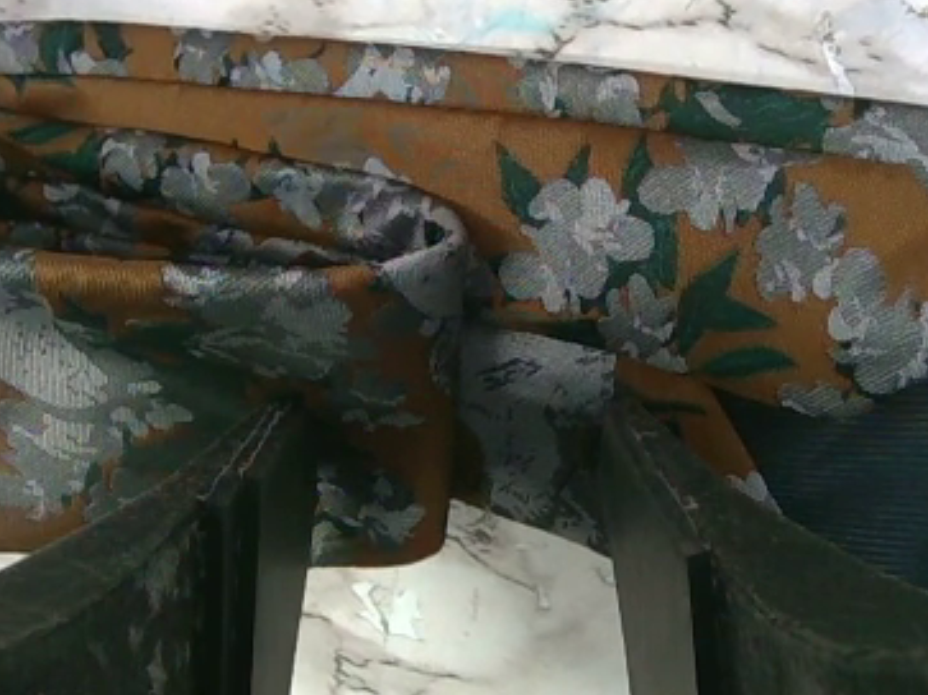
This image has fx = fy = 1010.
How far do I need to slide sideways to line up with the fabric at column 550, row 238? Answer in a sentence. The side-to-side move that centers the gripper on the fabric at column 550, row 238 is 14 mm right.
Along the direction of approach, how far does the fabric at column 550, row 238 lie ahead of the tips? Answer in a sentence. Projected onto the approach axis, the distance from the fingertips to the fabric at column 550, row 238 comes to 17 mm.
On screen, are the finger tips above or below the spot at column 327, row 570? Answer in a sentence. The finger tips appear above the spot at column 327, row 570 in the photo.
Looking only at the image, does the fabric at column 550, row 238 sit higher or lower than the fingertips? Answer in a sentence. In the image, the fabric at column 550, row 238 appears higher than the fingertips.
